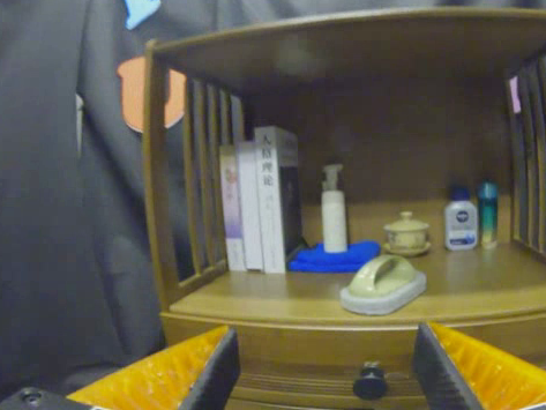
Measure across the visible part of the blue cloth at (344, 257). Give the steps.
True span ≈ 14.8 cm
Edges: (290, 261), (376, 255)
Span in the image = √((376 − 290)² + (261 − 255)²) = 86 px
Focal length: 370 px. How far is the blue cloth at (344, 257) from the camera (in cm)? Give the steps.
Distance = focal length × true span ÷ span in the image = 370 × 14.8 ÷ 86 = 63.7 cm
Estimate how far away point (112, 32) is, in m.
1.057
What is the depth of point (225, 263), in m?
0.622
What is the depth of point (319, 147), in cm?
75.7
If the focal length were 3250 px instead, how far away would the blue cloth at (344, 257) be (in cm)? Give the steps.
Distance = focal length × true span ÷ span in the image = 3250 × 14.8 ÷ 86 = 559.3 cm
